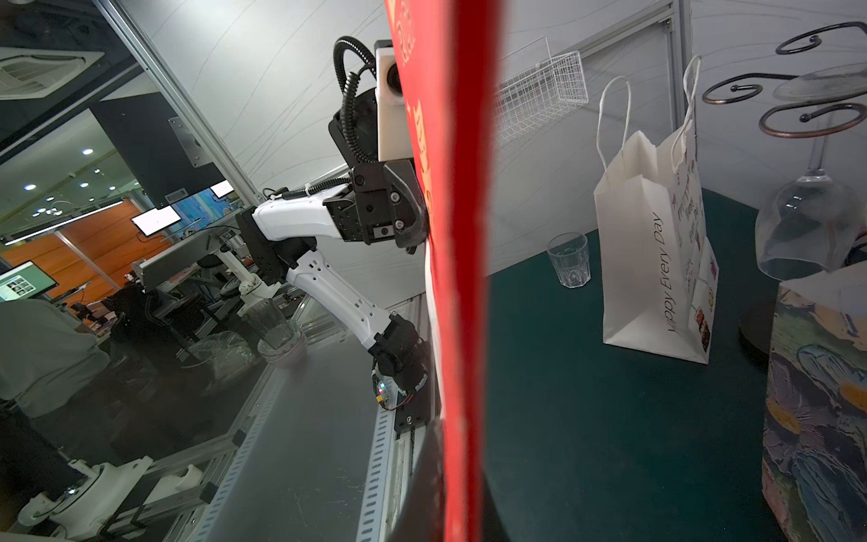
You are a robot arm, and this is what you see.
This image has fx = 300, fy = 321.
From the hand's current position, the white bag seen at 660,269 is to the right.
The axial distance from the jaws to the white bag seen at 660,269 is 30.8 cm.
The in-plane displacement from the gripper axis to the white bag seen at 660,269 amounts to 29.1 cm right and 10.4 cm down.
